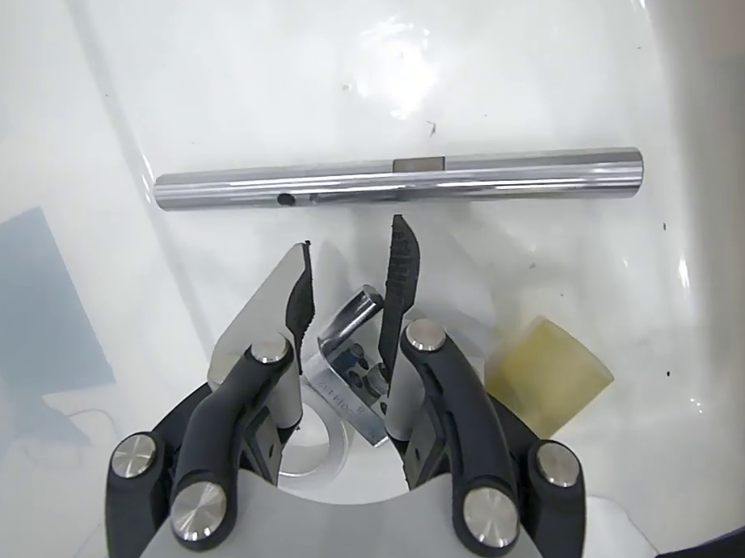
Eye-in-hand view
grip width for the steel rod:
1.4 cm
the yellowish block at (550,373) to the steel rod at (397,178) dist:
8.3 cm
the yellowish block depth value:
12.8 cm
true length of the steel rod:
17.3 cm
